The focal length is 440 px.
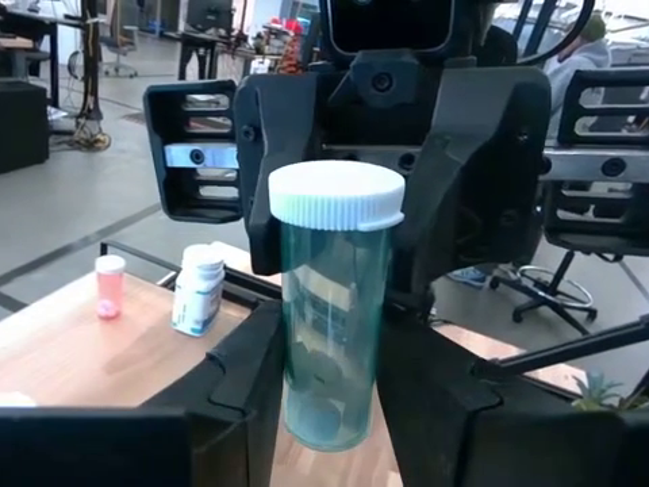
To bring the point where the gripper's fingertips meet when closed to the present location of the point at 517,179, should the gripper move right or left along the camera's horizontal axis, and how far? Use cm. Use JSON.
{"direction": "right", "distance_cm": 5.9}

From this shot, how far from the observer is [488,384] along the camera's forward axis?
6.7 centimetres

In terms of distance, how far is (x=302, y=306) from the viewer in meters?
0.091

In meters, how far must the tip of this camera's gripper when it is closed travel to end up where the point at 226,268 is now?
0.725

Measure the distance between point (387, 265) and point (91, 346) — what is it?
382mm

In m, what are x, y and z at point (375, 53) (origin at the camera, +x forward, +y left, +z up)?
(0.150, -0.017, 0.064)

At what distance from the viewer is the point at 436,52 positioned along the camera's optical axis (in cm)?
14.9

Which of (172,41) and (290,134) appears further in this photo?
(172,41)

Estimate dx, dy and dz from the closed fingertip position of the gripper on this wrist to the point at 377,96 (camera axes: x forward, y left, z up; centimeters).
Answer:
(4.1, -1.5, 7.0)

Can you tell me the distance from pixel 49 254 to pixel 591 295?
10.295ft

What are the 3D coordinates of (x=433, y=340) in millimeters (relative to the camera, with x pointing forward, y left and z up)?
(83, -20, -18)

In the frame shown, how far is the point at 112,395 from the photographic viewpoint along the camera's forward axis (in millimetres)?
340

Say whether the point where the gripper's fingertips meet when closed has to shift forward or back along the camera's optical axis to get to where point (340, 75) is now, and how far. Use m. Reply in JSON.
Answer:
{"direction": "forward", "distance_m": 0.043}

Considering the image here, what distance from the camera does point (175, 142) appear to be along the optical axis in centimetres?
16.7

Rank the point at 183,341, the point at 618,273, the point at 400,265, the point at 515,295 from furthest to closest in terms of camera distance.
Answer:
the point at 618,273, the point at 515,295, the point at 183,341, the point at 400,265

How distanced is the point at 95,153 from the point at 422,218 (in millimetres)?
3974

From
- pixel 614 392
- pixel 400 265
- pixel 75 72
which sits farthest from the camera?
pixel 75 72

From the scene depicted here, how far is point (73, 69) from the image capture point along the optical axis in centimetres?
400.5

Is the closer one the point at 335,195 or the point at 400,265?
the point at 335,195

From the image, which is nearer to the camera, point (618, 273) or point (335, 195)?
point (335, 195)

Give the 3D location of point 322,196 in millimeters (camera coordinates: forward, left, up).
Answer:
(80, 1, 8)

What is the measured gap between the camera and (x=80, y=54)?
3939 millimetres

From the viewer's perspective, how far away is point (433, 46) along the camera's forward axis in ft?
0.503

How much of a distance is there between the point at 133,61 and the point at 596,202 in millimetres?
5887

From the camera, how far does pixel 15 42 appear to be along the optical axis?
286.7 centimetres

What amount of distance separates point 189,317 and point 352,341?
0.364m

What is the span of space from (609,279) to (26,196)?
154.03 inches
